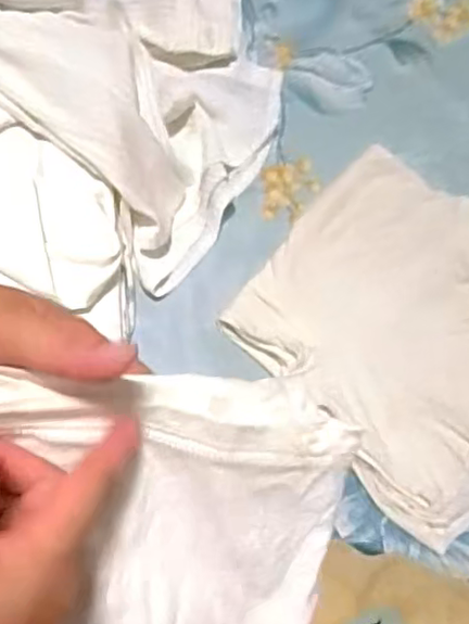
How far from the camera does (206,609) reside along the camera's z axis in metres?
0.301

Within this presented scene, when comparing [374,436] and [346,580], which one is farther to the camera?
[374,436]

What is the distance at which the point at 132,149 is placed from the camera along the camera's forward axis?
58.6cm

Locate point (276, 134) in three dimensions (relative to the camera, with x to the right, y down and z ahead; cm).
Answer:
(3.3, -15.8, 68.7)

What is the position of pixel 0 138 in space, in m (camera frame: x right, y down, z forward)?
(-0.198, -0.141, 0.570)

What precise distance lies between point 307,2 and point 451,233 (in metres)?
0.287

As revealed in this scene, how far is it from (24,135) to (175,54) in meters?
0.178

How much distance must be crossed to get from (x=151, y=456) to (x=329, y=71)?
0.538 metres

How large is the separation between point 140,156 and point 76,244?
3.84 inches

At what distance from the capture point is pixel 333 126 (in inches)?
27.56

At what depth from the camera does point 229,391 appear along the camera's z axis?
12.08 inches

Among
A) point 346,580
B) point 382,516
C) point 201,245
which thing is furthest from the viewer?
point 201,245

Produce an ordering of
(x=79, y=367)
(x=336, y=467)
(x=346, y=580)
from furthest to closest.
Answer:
(x=346, y=580) > (x=336, y=467) > (x=79, y=367)

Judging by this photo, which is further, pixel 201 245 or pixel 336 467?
pixel 201 245

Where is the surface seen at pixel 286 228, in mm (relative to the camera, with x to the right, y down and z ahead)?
(42, -68, 637)

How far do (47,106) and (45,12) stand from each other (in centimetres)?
8.6

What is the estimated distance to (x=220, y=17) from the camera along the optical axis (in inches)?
27.37

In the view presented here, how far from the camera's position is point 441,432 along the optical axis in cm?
56.2

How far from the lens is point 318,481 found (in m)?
0.312

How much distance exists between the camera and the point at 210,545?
30.1cm

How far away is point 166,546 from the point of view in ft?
0.972

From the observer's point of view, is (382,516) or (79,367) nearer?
(79,367)
